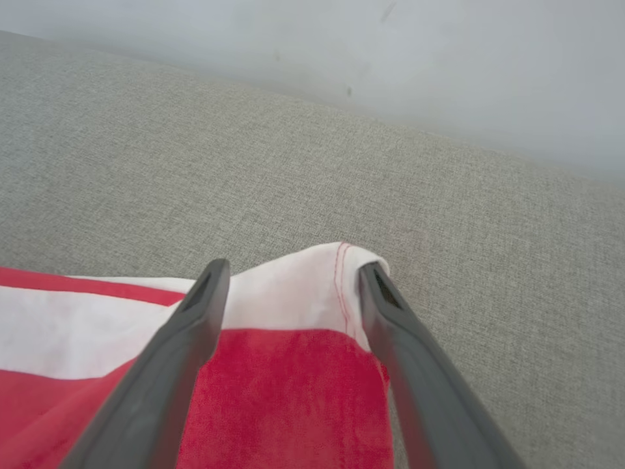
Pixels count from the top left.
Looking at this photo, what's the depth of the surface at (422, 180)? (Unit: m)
About 0.199 meters from the camera.
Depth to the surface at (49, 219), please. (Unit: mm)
184 millimeters or so.
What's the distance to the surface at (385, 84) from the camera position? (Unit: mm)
About 354 millimeters.
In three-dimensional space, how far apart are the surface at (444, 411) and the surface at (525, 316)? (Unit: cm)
approx 11.7 centimeters
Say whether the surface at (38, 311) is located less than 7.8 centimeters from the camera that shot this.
No.
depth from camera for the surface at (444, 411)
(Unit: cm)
I'd say 6.0 centimeters.
